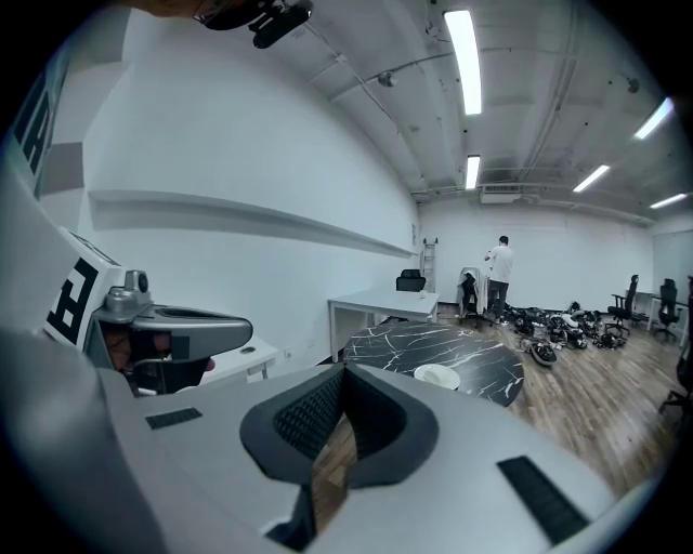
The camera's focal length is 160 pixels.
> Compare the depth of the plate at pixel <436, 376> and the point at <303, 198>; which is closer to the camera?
The plate at pixel <436, 376>
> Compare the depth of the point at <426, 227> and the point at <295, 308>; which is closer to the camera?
The point at <295, 308>
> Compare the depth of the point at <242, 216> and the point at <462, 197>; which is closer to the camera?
The point at <242, 216>
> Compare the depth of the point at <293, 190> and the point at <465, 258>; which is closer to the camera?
The point at <293, 190>
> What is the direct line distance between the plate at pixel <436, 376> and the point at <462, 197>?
5.06 m
